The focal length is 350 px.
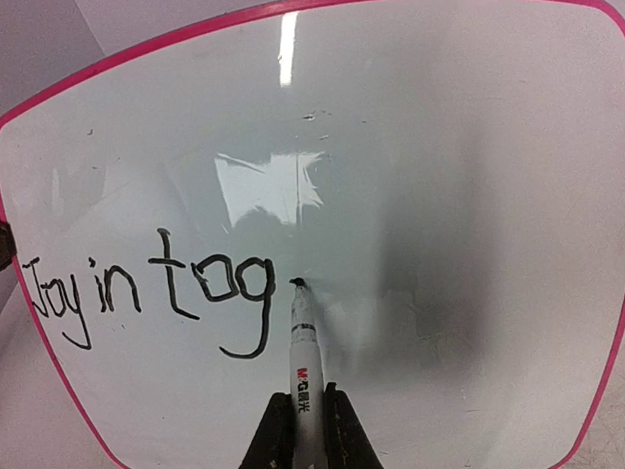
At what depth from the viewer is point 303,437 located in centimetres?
6.9

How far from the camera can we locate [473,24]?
4.12 inches

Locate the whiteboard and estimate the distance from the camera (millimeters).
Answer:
[444, 173], 124 millimeters

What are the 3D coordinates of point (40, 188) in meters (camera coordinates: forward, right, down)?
(0.148, -0.149, -0.026)

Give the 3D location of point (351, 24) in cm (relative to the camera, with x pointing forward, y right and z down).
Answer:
(11.1, 1.5, -7.8)

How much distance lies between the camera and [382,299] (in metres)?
0.141

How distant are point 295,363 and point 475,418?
12.1 centimetres

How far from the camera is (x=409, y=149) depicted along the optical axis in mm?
123

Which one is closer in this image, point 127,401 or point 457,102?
point 457,102

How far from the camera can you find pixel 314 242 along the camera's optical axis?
0.139 meters

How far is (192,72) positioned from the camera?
122 mm

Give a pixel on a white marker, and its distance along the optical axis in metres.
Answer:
(304,368), 0.099 metres

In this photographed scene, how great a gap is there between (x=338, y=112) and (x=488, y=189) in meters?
0.066

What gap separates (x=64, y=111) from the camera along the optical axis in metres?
0.132

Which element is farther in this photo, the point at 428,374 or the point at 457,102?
the point at 428,374

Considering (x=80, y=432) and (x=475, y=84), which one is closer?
(x=475, y=84)

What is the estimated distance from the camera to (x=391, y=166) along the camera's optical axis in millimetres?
126

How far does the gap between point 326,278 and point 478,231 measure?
0.215ft

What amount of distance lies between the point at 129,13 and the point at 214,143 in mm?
640
